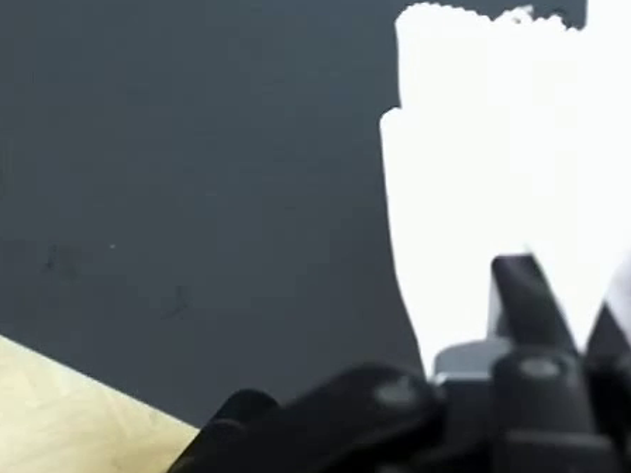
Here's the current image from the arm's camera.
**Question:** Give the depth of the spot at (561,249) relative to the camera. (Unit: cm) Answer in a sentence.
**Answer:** The range from the camera to the spot at (561,249) is 18.1 centimetres.

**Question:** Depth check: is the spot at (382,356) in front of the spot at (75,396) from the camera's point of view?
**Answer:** Yes

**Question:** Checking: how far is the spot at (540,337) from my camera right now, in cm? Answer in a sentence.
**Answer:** The distance from the camera to the spot at (540,337) comes out to 13.9 centimetres.

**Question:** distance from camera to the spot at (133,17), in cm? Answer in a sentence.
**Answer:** The distance between the lens and the spot at (133,17) is 50.9 centimetres.

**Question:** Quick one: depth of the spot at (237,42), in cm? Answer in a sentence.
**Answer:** Measured from the camera, the spot at (237,42) is 49.8 centimetres away.

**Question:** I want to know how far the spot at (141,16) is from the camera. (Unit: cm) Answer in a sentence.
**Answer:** The estimated depth of the spot at (141,16) from the camera is 50.7 centimetres.

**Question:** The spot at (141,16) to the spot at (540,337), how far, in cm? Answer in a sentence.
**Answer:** As the crow flies, the spot at (141,16) to the spot at (540,337) is 40.5 centimetres.

